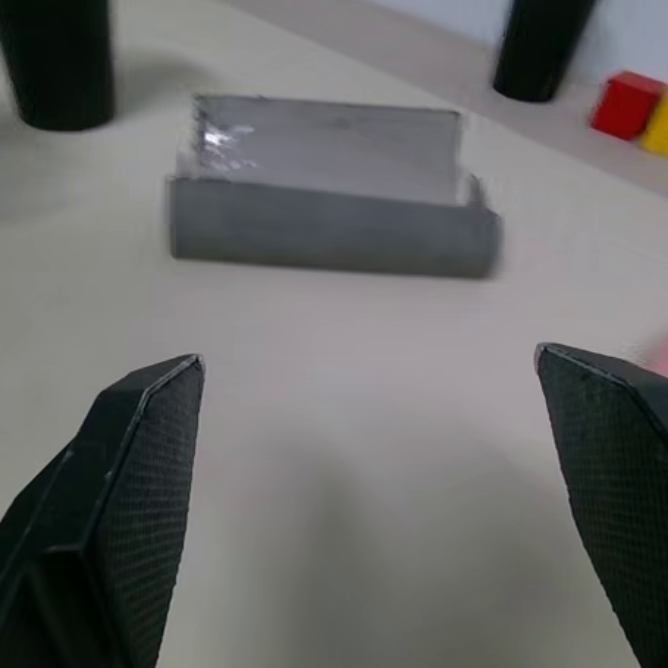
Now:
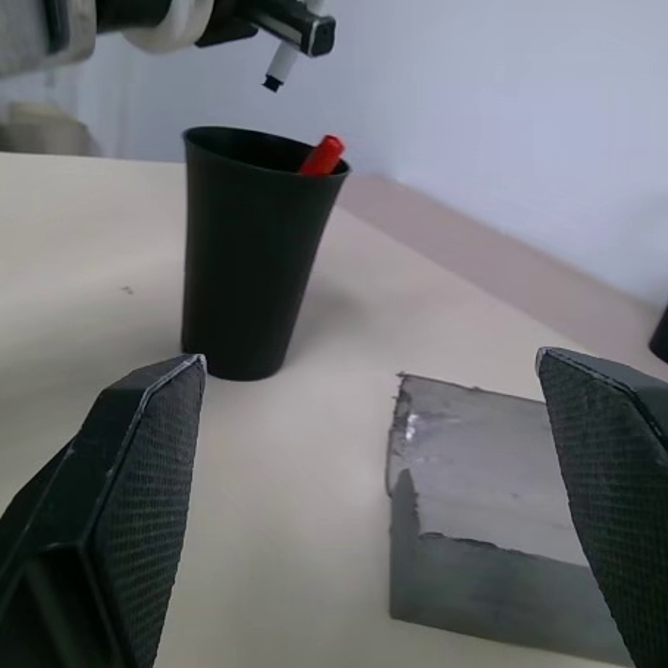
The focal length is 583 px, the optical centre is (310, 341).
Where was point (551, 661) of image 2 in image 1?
[296, 270]
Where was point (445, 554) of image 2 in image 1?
[198, 196]
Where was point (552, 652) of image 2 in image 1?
[300, 267]
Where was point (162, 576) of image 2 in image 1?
on the gripper
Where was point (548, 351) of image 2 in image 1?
on the gripper
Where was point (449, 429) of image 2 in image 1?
[246, 138]
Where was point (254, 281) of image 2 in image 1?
[53, 27]
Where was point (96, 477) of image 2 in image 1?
on the gripper
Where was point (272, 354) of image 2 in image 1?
[97, 103]
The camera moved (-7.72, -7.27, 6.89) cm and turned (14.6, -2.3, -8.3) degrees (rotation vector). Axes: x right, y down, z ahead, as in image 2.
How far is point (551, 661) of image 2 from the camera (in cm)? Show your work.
Match in image 1: (296, 270)
Lens distortion: small
Without the rotation = (296, 270) rotated by (-14.6, 2.3, 8.3) degrees = (319, 419)
Parallax in y = 419 − 661 = -242 px
Pixels from centre = 419 − 341 = 78 px
Depth = (focal length × move down − pixels from centre × move ahead) ÷ parallax = (583 × (-7.27) − 78 × 6.89) ÷ (-242) = (-4238.41 − 537.42) ÷ (-242) = -4775.83 ÷ (-242) = 19.7 cm
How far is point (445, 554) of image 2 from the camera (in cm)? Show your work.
Match in image 1: (198, 196)
Lens distortion: small
Without the rotation = (198, 196) rotated by (-14.6, 2.3, 8.3) degrees = (236, 335)
Parallax in y = 335 − 554 = -219 px
Pixels from centre = 335 − 341 = -6 px
Depth = (focal length × move down − pixels from centre × move ahead) ÷ parallax = (583 × (-7.27) − (-6) × 6.89) ÷ (-219) = (-4238.41 − (-41.34)) ÷ (-219) = -4197.07 ÷ (-219) = 19.2 cm
